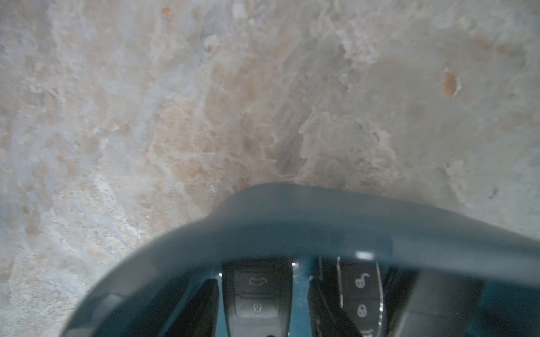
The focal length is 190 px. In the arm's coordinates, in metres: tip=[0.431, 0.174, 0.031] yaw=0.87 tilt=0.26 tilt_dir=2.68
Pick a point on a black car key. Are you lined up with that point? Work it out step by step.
Black car key: at (256, 294)
Going straight down, the gripper lands at: (264, 284)
Error right in the image ≈ -0.001 m
Error up in the image ≈ 0.008 m, ignoring height (the point only appears below the landing spot because of the viewpoint)
Image right, in the arm's axes = (cos(yaw), sin(yaw)) = (cos(0.87), sin(0.87)) = (0.645, 0.764)
Image up, in the arm's axes = (-sin(yaw), cos(yaw)) = (-0.764, 0.645)
Move = error right · image right + error up · image up = -0.001 · (0.645, 0.764) + 0.008 · (-0.764, 0.645) = (-0.007, 0.004) m
New position = tip + move = (0.431, 0.174) + (-0.007, 0.004) = (0.424, 0.178) m
Length of the move = √((-0.007)² + 0.004²) = 0.008 m
Lined up (within 0.02 m)? 0.008 < 0.02, so yes
